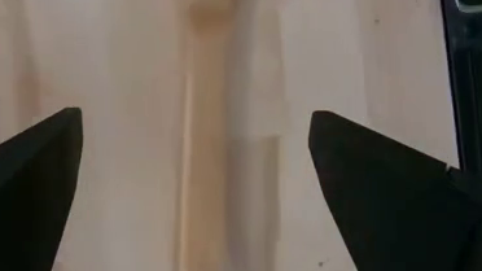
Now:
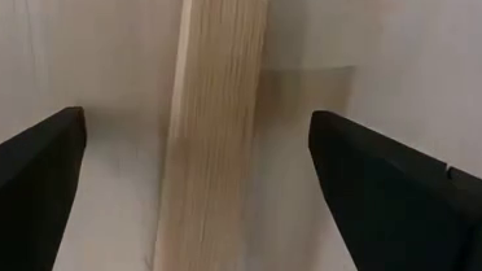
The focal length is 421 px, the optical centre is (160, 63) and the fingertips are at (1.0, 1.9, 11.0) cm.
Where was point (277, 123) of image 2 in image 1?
[239, 171]
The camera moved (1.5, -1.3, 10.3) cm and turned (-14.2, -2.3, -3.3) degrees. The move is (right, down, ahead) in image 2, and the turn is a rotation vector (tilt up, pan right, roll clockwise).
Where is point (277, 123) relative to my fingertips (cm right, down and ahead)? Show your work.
Same point in image 1: (239, 171)
Lens distortion: small
Corrected for the turn = (239, 171) rotated by (14.2, 2.3, 3.3) degrees = (251, 70)
Shift in y = 70 - 123 = -53 px
Pixels from centre = 70 - 63 = 7 px
Depth = (focal length * move down - pixels from centre * move ahead) / shift = (421 * (-1.3) - 7 * 10.3) / (-53) = (-547.3 - 72.1) / (-53) = -619.4 / (-53) = 11.7 cm
Right of the camera = (x - centre x) * depth / focal length = (277 - 160) * 11.7 / 421 = 3.3 cm
Down from the camera = (y - centre y) * depth / focal length = (123 - 63) * 11.7 / 421 = 1.7 cm
From the fingertips = (right, down, depth) - fingertips = (3.3, 1.7, 11.7) - (1.0, 1.9, 11.0) = (2.3, -0.2, 0.7) cm
Would the fingertips close on that exact spot? maybe
